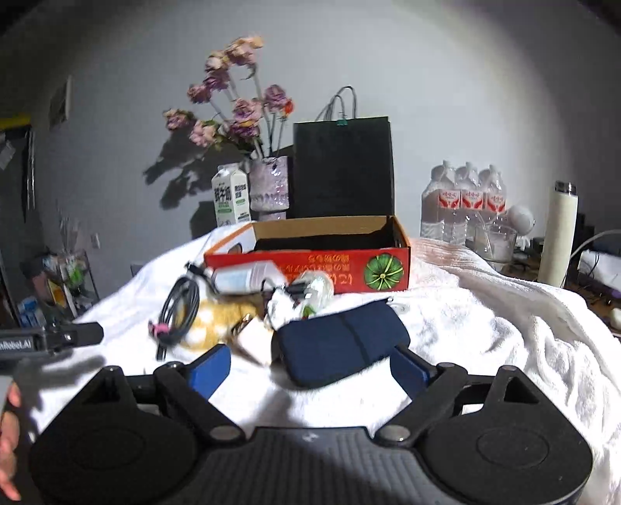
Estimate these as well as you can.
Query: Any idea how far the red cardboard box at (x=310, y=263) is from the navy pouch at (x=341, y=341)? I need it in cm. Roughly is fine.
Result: 17 cm.
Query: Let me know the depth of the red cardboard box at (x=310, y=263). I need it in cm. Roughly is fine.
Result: 41 cm.
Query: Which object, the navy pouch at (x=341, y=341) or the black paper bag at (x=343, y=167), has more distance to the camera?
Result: The black paper bag.
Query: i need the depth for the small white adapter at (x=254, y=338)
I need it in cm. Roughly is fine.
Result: 26 cm.
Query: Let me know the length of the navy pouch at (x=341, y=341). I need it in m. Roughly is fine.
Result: 0.14 m.
